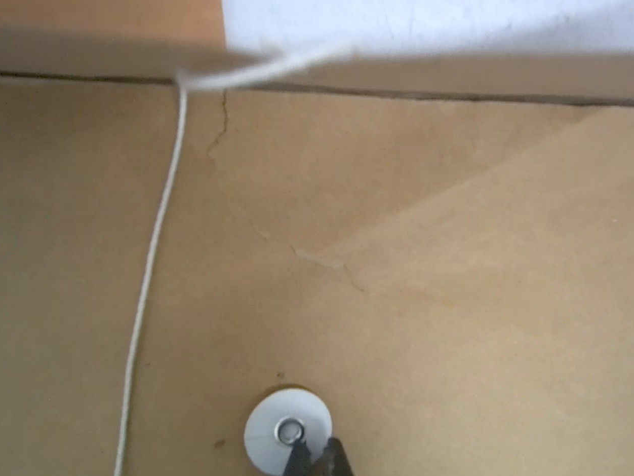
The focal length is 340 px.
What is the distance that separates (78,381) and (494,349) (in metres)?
0.115

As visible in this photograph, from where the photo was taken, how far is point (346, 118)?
0.095 meters

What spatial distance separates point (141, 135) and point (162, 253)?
29 mm

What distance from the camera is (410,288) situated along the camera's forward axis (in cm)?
9.6

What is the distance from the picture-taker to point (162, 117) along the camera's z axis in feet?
0.291

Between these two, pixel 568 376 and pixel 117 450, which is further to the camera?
pixel 568 376

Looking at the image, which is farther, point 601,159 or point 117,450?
point 601,159

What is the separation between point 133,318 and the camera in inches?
3.40

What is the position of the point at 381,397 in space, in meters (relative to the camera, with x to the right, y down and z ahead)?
(0.018, 0.043, 0.095)

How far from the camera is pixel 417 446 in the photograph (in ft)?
0.318

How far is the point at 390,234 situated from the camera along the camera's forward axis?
95 mm

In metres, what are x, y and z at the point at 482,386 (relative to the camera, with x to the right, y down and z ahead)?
(0.048, 0.041, 0.100)

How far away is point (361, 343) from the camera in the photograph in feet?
0.309

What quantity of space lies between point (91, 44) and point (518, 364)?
14.0 cm

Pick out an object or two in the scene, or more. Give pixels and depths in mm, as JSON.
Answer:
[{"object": "white disc", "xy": [269, 439], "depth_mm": 91}]

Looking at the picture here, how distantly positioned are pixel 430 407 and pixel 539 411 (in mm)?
35

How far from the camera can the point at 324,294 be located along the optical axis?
0.303 feet
